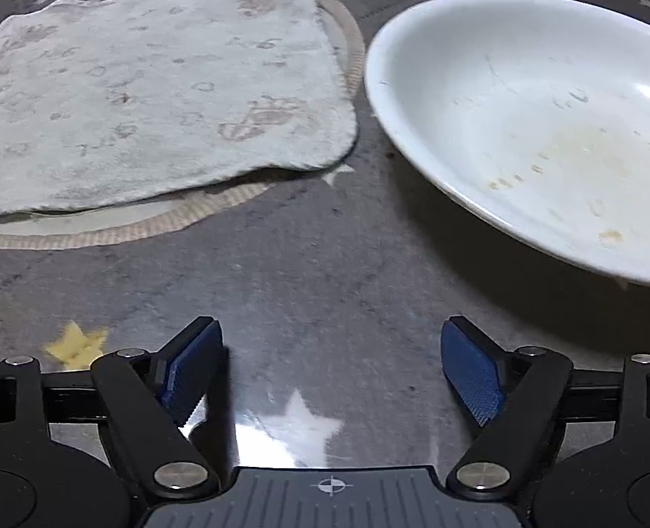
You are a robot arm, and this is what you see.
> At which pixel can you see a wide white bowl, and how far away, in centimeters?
[589, 139], 23.0 cm
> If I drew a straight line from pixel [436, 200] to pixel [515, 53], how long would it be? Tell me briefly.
The direct distance between pixel [436, 200] and pixel [515, 53] works out to 12.9 cm.
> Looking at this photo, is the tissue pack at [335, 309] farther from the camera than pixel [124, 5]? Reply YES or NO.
I can't find the tissue pack in this picture.
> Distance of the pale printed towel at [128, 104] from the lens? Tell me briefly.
The camera is separated from the pale printed towel at [128, 104] by 26.7 cm.
